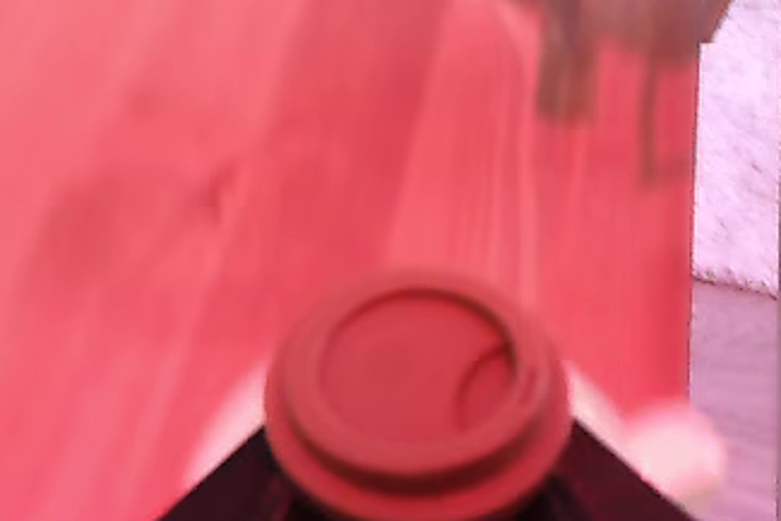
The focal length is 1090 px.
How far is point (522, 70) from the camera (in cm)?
34.8
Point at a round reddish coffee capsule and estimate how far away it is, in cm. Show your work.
Position in the image: (419, 406)
Edge pixels: (318, 501), (547, 343)
Size in pixels = √((547 − 318)² + (501 − 343)²) = 278 px
Physical size ≈ 2.5 cm
Depth = focal length × physical size ÷ size in pixels = 1090 × 2.5 ÷ 278 = 9.8 cm
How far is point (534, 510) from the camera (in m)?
0.107
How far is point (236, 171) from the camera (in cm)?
31.2
